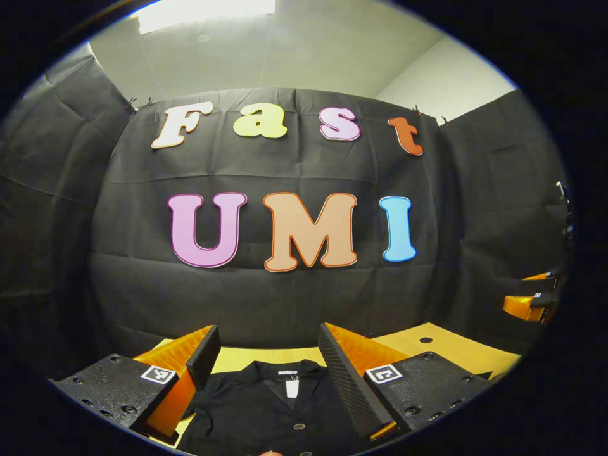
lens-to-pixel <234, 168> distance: 0.682 m
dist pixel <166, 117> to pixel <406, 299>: 1.458 m
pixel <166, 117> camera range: 0.681 m
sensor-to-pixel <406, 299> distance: 0.693 m
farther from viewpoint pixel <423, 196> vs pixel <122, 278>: pixel <423, 196>
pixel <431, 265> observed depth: 0.694 m
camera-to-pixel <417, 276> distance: 0.700 m
